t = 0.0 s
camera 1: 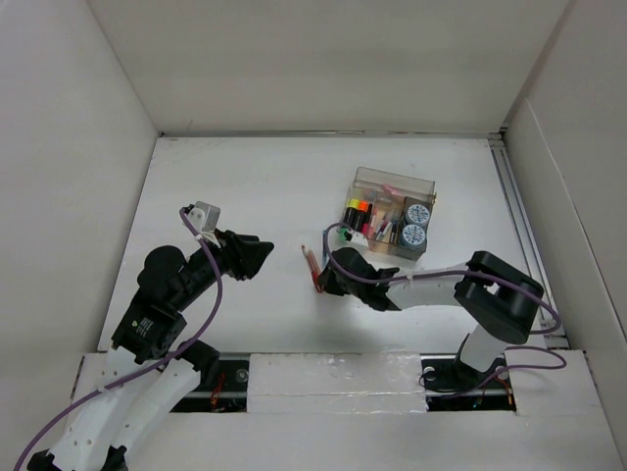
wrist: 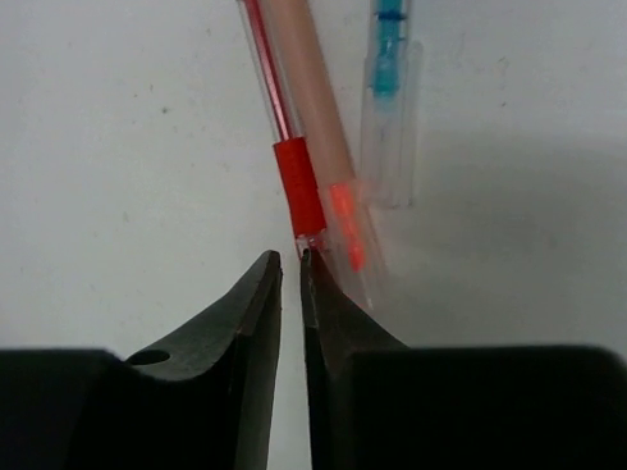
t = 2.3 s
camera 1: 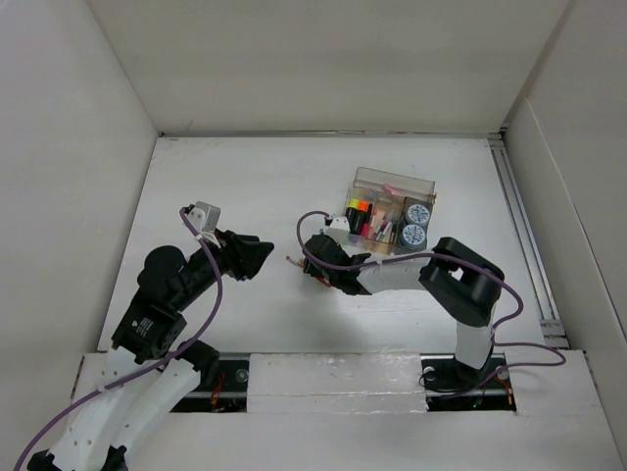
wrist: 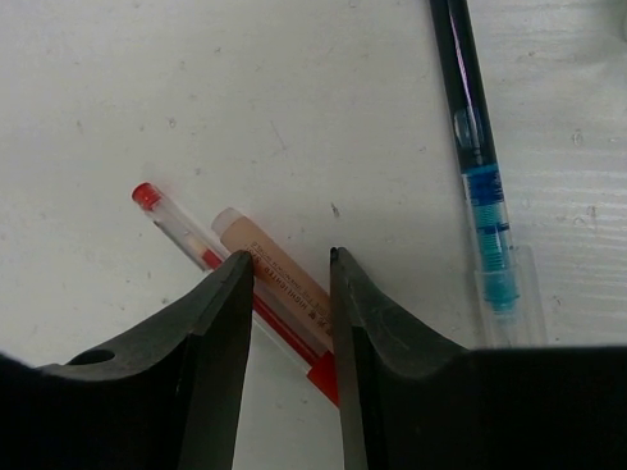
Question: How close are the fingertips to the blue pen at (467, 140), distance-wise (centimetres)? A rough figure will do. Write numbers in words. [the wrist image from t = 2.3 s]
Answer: six centimetres

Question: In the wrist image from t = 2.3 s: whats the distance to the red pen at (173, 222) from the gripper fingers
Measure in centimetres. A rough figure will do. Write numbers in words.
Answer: five centimetres

